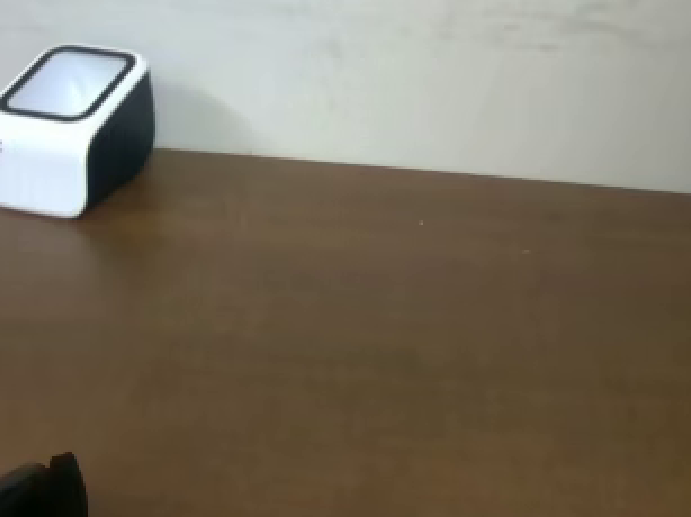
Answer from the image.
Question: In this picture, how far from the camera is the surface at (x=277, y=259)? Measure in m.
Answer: around 0.493 m

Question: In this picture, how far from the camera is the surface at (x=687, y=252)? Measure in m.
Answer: around 0.514 m

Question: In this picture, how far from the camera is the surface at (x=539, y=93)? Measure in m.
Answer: around 0.586 m

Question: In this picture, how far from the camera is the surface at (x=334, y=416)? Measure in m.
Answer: around 0.362 m

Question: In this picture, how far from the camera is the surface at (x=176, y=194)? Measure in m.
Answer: around 0.574 m

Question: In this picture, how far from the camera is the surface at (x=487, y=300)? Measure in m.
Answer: around 0.454 m

